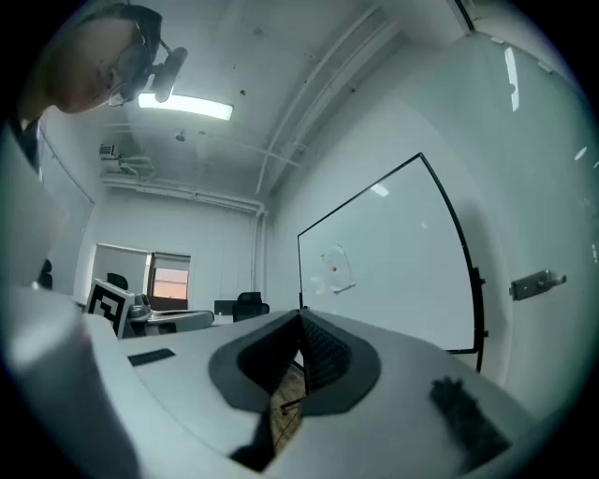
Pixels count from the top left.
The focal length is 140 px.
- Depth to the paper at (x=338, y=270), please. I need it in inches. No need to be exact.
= 36
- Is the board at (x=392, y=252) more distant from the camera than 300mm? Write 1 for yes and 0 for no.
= 1
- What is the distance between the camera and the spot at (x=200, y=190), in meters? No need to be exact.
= 2.17
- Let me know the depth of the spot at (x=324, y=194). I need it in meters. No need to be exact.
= 1.71
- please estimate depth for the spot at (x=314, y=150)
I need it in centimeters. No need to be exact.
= 209
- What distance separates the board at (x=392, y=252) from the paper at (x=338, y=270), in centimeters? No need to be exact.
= 39
